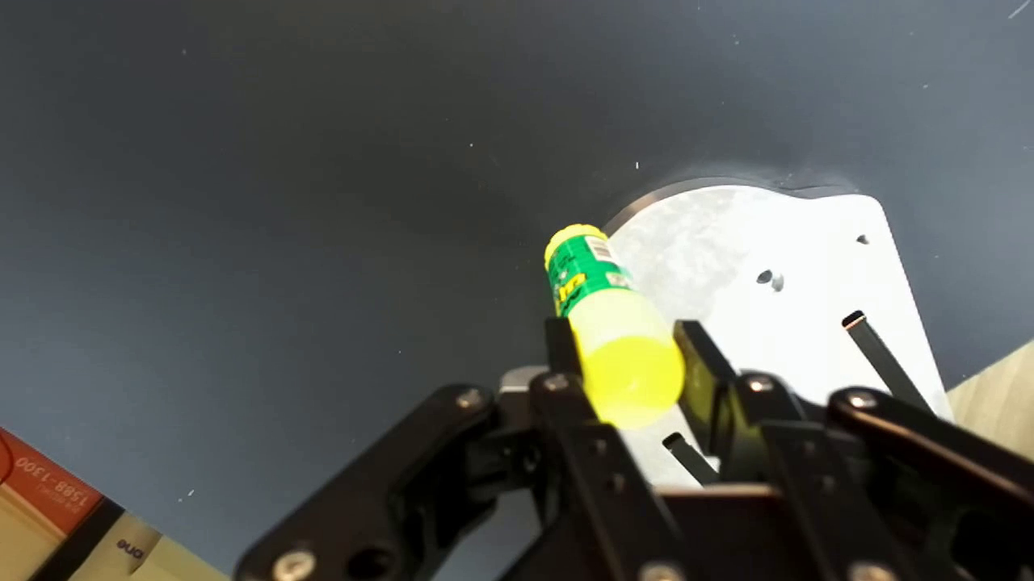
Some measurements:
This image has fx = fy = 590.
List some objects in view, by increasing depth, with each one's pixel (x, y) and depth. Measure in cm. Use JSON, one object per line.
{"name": "silver metal plate", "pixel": [773, 277], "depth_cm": 29.6}
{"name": "orange cardboard box", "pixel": [41, 503], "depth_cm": 119.5}

